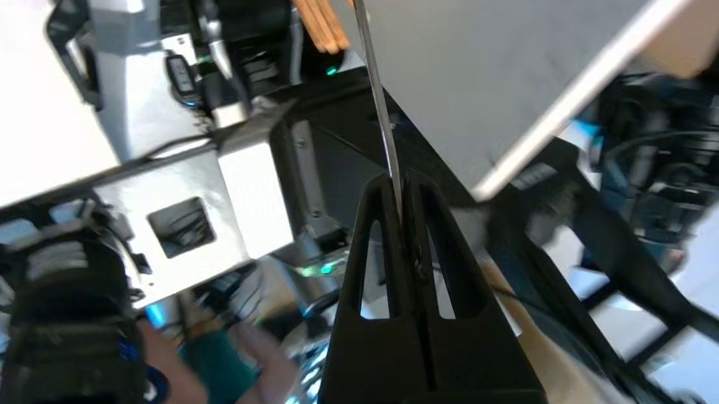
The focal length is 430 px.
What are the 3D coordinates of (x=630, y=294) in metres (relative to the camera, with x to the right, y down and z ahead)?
(0.203, 0.069, 0.312)

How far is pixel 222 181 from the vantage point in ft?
1.413

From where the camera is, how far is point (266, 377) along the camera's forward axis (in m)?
1.383

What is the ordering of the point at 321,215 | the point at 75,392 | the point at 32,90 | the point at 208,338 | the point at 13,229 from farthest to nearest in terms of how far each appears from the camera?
the point at 208,338
the point at 32,90
the point at 321,215
the point at 13,229
the point at 75,392

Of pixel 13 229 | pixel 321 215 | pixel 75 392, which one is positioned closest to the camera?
pixel 75 392

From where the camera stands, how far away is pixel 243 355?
1432mm

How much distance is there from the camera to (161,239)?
1.398ft

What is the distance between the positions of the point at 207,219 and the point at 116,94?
350 millimetres

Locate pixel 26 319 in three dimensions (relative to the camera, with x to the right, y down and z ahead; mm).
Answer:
(-241, 86, 309)

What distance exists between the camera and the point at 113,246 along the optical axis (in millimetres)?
387

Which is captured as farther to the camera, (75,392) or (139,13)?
(139,13)

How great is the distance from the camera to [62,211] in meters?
0.375

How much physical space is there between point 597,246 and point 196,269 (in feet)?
1.262

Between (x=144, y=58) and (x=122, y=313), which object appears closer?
(x=122, y=313)

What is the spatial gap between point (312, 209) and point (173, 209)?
0.481 feet

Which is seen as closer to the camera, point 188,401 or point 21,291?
point 21,291

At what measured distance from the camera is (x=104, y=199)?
0.387 metres

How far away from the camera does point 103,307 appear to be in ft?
1.086

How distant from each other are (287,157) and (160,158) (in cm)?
12.1

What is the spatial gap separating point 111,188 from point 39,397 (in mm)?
184

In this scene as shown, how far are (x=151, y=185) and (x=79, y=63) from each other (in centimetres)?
36.9

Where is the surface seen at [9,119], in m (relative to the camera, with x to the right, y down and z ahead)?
(-0.677, -0.160, 0.830)

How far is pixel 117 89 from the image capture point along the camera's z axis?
2.114 feet
